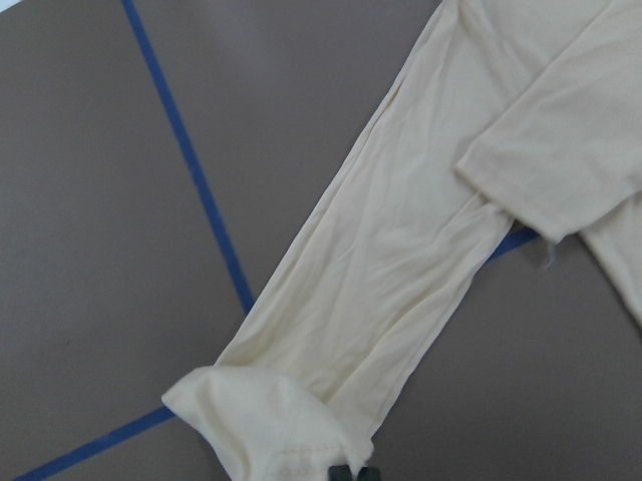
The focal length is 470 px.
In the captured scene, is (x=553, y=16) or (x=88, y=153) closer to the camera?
(x=553, y=16)

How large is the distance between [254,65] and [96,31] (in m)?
0.16

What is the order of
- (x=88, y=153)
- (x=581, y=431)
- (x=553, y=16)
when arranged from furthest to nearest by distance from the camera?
1. (x=88, y=153)
2. (x=553, y=16)
3. (x=581, y=431)

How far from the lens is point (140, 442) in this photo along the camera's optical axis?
33.6cm

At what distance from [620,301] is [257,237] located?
250 mm

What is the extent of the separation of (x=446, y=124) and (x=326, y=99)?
9.4 cm

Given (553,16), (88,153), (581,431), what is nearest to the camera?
(581,431)

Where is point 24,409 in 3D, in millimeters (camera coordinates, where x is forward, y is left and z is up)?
(356, 228, -128)

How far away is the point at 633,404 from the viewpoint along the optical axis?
287 mm

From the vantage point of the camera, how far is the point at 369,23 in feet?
1.22

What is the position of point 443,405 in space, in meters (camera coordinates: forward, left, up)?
(0.306, -0.080, -0.106)

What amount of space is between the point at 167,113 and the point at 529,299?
312mm

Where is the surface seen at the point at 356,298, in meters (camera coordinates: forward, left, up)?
(0.329, -0.025, -0.039)

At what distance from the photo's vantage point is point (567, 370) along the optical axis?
297mm

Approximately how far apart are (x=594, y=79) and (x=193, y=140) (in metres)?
0.30

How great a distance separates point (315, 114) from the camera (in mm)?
364

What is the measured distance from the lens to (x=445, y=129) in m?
0.34

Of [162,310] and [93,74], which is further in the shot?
[93,74]

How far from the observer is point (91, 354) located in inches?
14.02

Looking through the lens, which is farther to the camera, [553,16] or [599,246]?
[553,16]

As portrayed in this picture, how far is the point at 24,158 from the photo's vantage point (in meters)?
0.40

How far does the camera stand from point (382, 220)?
0.34 metres
